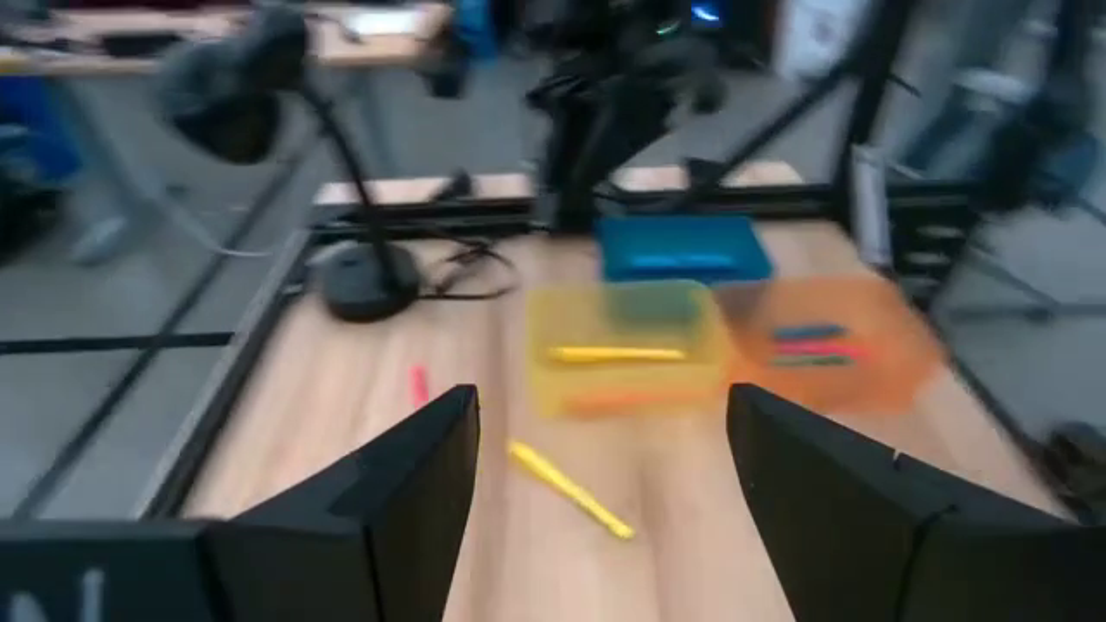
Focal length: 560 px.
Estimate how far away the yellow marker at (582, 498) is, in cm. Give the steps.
Actual span ≈ 13.4 cm
Endpoints: (508, 443), (633, 536)
Span in the image = √((633 − 508)² + (536 − 443)²) = 156 px
Distance = focal length × actual span ÷ span in the image = 560 × 13.4 ÷ 156 = 48.1 cm
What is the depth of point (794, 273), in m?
0.699
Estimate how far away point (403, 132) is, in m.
3.173
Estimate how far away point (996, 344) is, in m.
1.767
